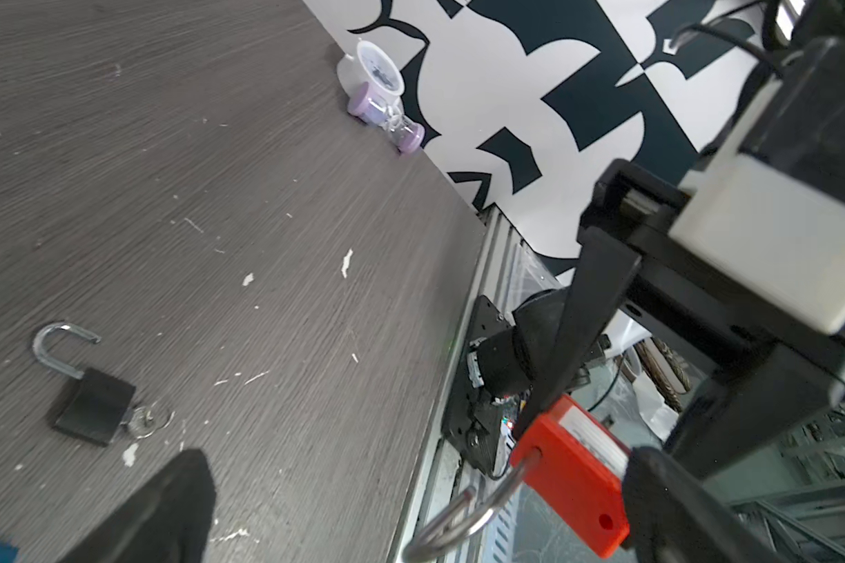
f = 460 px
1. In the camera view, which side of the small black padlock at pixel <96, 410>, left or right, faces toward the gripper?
Right.
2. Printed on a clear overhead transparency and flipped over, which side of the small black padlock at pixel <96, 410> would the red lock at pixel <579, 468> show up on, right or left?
Left.
